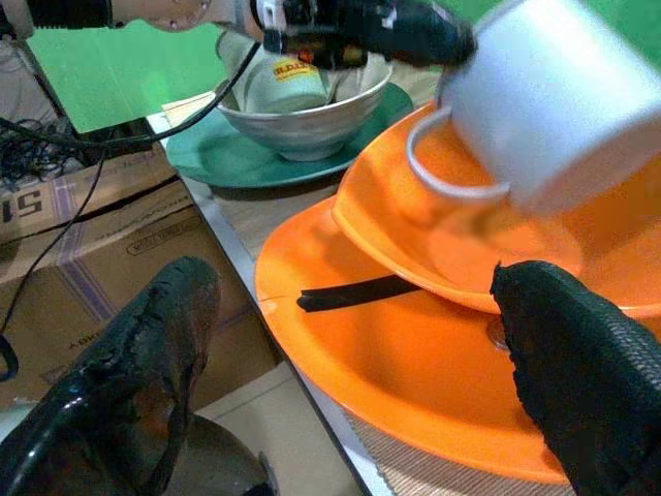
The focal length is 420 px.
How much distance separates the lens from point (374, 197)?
242 millimetres

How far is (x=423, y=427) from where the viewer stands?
16.6cm

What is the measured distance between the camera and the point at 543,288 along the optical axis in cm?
7.9

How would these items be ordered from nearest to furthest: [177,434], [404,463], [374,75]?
[177,434], [404,463], [374,75]

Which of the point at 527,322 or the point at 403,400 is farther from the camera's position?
the point at 403,400

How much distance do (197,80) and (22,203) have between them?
0.503 metres

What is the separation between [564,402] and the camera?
7.2 cm

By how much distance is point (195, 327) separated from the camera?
8.1cm

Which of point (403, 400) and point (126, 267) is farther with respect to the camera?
point (126, 267)

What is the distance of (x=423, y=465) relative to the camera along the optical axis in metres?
0.166

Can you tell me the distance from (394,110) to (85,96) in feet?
1.235

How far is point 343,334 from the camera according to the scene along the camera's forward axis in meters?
0.214

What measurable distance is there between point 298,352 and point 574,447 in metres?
0.145

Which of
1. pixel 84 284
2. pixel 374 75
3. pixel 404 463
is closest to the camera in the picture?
pixel 404 463

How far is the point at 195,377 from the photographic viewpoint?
80 millimetres

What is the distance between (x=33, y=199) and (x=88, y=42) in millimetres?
452

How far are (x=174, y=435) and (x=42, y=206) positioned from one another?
869 mm

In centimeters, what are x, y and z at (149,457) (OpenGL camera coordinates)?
(-2.8, -3.3, -6.4)

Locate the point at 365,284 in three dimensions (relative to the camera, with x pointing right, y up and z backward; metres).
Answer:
(0.019, -0.023, -0.238)

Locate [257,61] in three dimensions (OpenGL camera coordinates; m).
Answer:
(-0.058, 0.145, -0.333)

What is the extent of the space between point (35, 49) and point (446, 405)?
546mm

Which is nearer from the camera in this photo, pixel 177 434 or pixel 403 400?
pixel 177 434

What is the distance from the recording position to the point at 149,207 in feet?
2.303
